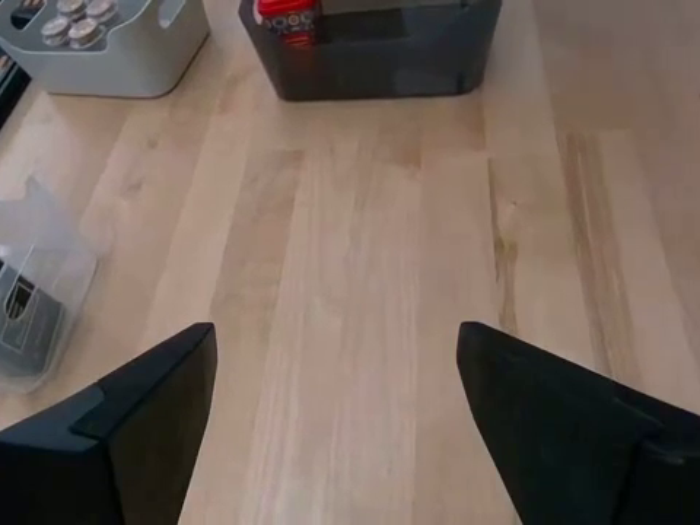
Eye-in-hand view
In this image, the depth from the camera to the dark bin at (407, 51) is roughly 0.362 m.
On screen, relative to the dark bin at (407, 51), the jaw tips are lower.
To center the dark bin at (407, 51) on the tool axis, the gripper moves 0.080 m to the right and 0.088 m up.
